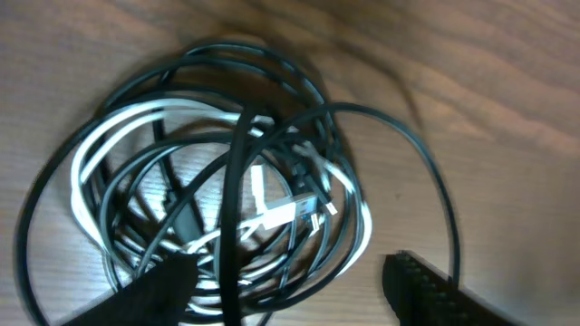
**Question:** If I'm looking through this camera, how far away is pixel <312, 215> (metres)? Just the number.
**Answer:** 0.178

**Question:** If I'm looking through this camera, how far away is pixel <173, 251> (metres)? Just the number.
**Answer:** 0.166

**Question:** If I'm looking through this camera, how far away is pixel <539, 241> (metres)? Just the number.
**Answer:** 0.244

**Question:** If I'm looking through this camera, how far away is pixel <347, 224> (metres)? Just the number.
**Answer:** 0.193

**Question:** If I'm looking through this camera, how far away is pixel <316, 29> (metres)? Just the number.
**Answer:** 0.151

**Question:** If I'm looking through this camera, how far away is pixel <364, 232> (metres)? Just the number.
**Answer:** 0.197

